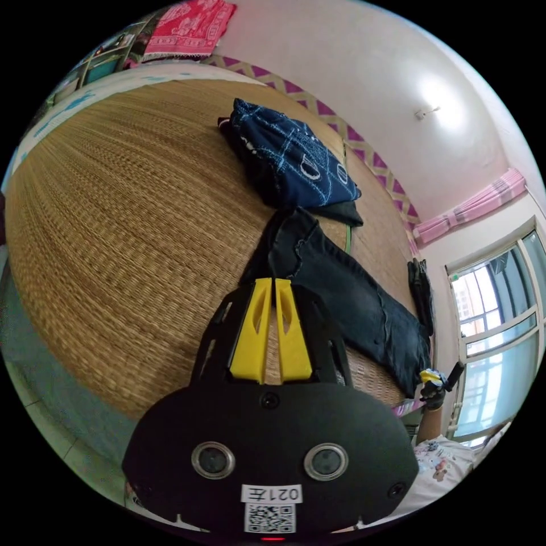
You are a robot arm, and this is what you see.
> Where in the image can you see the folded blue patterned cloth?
(296, 159)
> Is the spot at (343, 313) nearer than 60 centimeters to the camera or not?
Yep.
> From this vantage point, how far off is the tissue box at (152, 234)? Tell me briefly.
I don't see the tissue box anywhere in the frame.
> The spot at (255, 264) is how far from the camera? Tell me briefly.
I'd estimate 20.8 centimeters.
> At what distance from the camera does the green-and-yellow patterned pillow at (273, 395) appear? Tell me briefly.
I can't answer that: there isn't a green-and-yellow patterned pillow in the photo.
